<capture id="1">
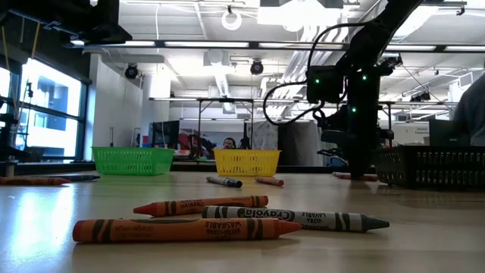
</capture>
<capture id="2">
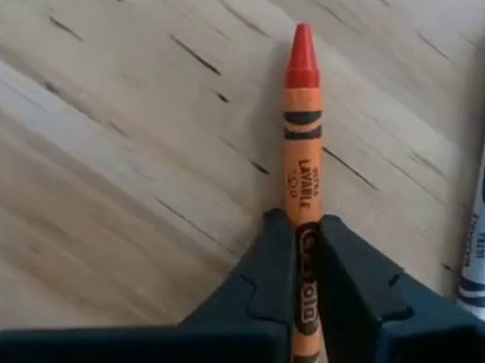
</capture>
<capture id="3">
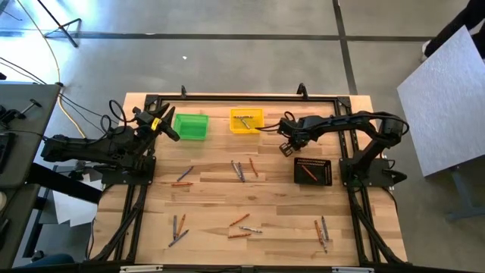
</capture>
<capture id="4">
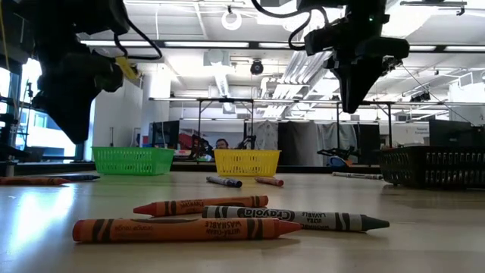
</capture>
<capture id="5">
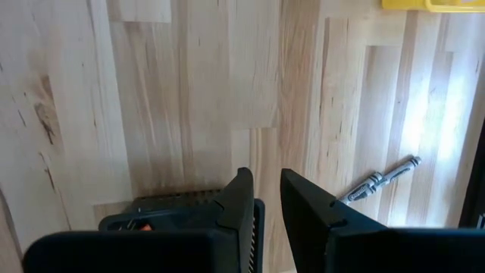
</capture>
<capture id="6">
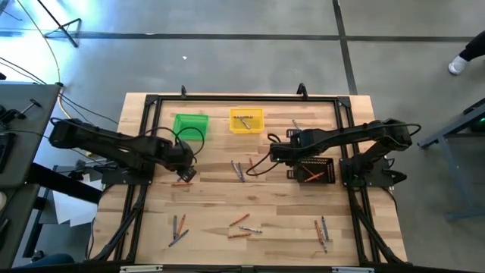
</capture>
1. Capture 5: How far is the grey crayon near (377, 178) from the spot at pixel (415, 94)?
~10.0cm
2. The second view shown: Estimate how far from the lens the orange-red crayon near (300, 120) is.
Roughly 9.8cm from the viewpoint.
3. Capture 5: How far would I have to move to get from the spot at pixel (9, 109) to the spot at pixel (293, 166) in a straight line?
approx 23.4cm
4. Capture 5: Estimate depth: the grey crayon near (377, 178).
It's roughly 27.4cm from the lens.
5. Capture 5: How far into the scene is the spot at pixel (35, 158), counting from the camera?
The spot at pixel (35, 158) sits about 18.5cm away.
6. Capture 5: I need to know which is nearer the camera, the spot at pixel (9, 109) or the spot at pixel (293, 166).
The spot at pixel (9, 109) sits closer.
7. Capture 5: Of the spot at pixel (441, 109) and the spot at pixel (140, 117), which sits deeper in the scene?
the spot at pixel (441, 109)
